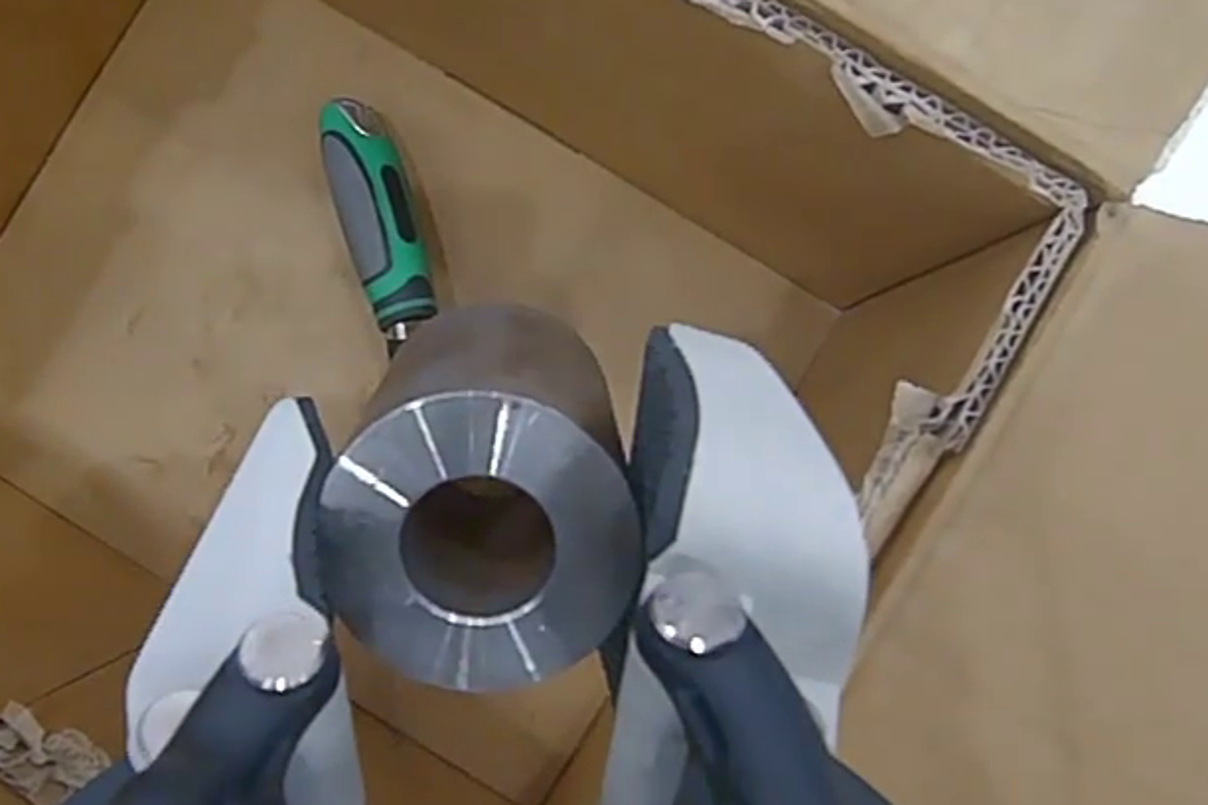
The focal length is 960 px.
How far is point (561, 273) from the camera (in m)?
0.356
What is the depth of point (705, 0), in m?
0.207
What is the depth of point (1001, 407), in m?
0.198
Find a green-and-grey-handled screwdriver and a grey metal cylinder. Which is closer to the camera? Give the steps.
Green-and-grey-handled screwdriver: pixel (364, 172), depth ~ 33.6 cm
Grey metal cylinder: pixel (460, 448), depth ~ 10.7 cm
Comparison: 10.7 < 33.6
Closer to the camera: grey metal cylinder
